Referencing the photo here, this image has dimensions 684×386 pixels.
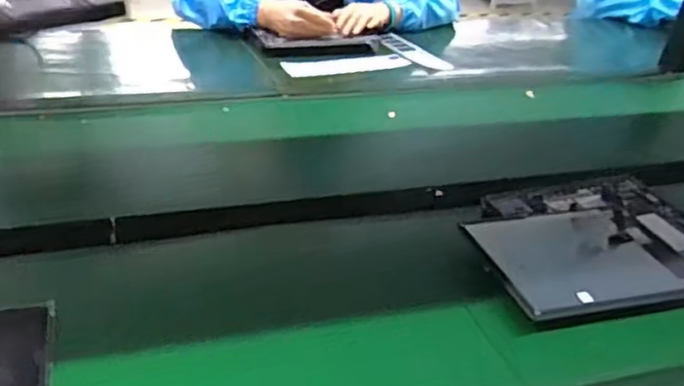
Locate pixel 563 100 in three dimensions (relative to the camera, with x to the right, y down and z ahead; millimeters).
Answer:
(433, -186, 1344)

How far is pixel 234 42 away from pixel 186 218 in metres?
0.589

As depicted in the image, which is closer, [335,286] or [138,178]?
[335,286]

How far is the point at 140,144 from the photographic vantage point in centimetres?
121.5

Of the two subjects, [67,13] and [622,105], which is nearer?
[67,13]

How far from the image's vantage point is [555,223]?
0.898 meters

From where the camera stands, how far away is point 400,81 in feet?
4.744

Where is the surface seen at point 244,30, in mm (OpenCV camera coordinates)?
(-206, -345, 1338)

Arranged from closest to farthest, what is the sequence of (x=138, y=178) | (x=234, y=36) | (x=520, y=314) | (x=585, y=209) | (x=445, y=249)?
(x=520, y=314) < (x=445, y=249) < (x=585, y=209) < (x=138, y=178) < (x=234, y=36)

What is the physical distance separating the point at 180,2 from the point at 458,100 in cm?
63.0

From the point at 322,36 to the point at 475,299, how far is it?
28.67 inches

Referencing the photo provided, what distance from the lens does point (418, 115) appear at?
1308mm

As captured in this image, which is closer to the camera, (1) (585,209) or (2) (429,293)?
(2) (429,293)

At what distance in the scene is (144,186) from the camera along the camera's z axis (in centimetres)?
124.0

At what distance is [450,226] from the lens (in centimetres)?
79.3

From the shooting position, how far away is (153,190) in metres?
1.250

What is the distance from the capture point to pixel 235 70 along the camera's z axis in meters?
1.295

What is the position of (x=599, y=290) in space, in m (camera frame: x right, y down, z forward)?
(0.321, 0.122, 0.874)

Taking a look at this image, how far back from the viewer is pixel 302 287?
84.5cm

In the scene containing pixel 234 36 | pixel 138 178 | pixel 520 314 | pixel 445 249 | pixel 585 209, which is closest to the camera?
pixel 520 314

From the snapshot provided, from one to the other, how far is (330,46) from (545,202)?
0.611m

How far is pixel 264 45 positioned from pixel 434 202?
21.66 inches

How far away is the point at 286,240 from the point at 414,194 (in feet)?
0.672
